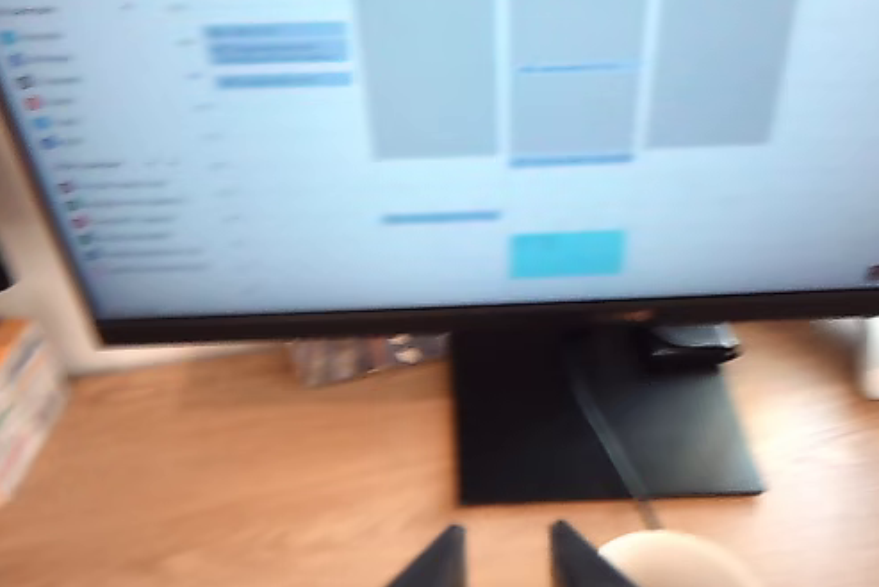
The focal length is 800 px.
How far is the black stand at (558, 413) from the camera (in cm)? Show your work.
Physical span ≈ 18.2 cm
Edges: (458, 417), (732, 408)
Span in the image = √((732 − 458)² + (417 − 408)²) = 274 px
Distance = focal length × physical span ÷ span in the image = 800 × 18.2 ÷ 274 = 53.1 cm
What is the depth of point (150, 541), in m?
0.476
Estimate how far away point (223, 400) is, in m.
0.558
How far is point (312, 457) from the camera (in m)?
0.519
